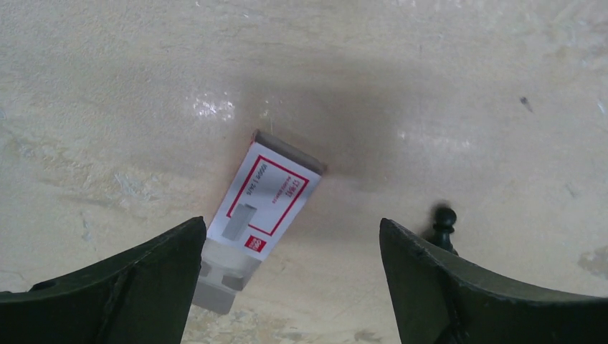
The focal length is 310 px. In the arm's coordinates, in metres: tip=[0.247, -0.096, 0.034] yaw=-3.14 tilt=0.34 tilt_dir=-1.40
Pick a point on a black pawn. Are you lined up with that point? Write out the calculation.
Black pawn: at (444, 218)
Where the gripper would land: (294, 212)
Offset right in the picture ≈ 0.080 m
Offset up in the picture ≈ -0.007 m
Picture right, in the arm's axes = (cos(yaw), sin(yaw)) = (cos(-3.14), sin(-3.14)) = (-1.000, -0.002)
Picture up, in the arm's axes = (-sin(yaw), cos(yaw)) = (0.002, -1.000)
Move = offset right * picture right + offset up * picture up = 0.080 * (-1.000, -0.002) + (-0.007) * (0.002, -1.000) = (-0.080, 0.007) m
New position = tip + move = (0.247, -0.096) + (-0.080, 0.007) = (0.167, -0.089) m
Length of the move = sqrt((-0.080)^2 + 0.007^2) = 0.080 m
Lined up (within 0.02 m)? 0.080 >= 0.02, so no
